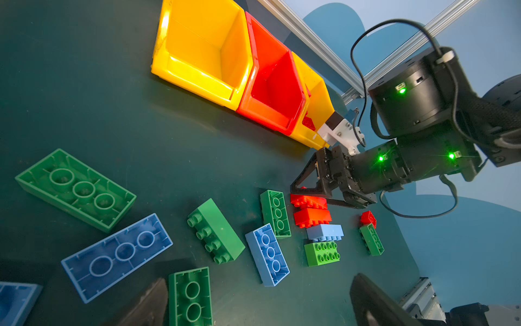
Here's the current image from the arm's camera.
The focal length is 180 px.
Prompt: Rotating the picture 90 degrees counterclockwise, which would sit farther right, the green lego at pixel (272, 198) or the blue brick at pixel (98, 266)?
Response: The blue brick.

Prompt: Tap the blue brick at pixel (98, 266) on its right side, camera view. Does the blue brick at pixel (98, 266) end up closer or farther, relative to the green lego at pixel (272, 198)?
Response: Farther.

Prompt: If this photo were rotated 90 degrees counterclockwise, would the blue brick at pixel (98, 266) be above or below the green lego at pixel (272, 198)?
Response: Below.

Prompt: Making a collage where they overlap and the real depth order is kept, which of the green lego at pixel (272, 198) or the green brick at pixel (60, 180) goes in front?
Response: The green brick.

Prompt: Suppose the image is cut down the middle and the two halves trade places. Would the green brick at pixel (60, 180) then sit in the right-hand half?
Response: Yes.

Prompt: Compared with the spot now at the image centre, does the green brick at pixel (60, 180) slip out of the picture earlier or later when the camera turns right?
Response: Earlier.

